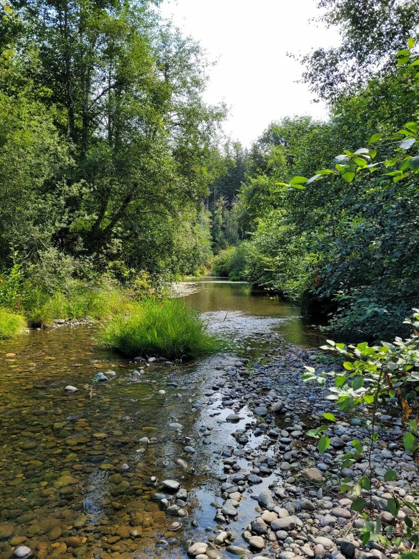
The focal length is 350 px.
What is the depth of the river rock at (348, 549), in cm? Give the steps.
Endpoints: (348, 540), (348, 558)
Real size ≈ 14.4 cm
Size in pixels = 558 - 540 = 18 px
Depth = focal length · real size / size in pixels = 350 · 14.4 / 18 = 280.0 cm
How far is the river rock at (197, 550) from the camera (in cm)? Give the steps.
Endpoints: (187, 552), (207, 546)
Real size ≈ 17.1 cm
Size in pixels = √((207 - 187)² + (552 - 546)²) = 21 px
Depth = focal length · real size / size in pixels = 350 · 17.1 / 21 = 285.0 cm
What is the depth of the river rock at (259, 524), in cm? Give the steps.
Endpoints: (259, 517), (259, 534)
Real size ≈ 15.4 cm
Size in pixels = 534 - 517 = 17 px
Depth = focal length · real size / size in pixels = 350 · 15.4 / 17 = 317.1 cm
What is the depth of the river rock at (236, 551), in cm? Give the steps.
Endpoints: (226, 547), (246, 553)
Real size ≈ 16.5 cm
Size in pixels = √((246 - 226)² + (553 - 547)²) = 21 px
Depth = focal length · real size / size in pixels = 350 · 16.5 / 21 = 275.0 cm
